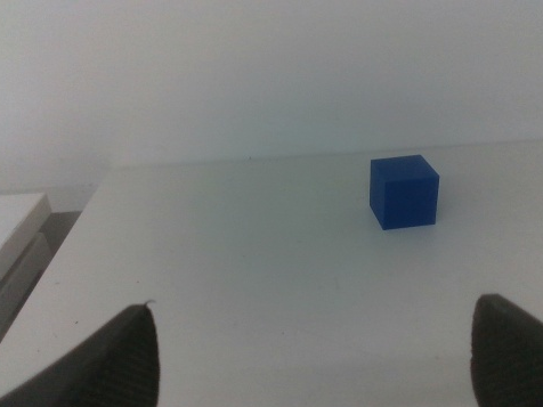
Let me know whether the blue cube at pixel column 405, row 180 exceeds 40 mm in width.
yes
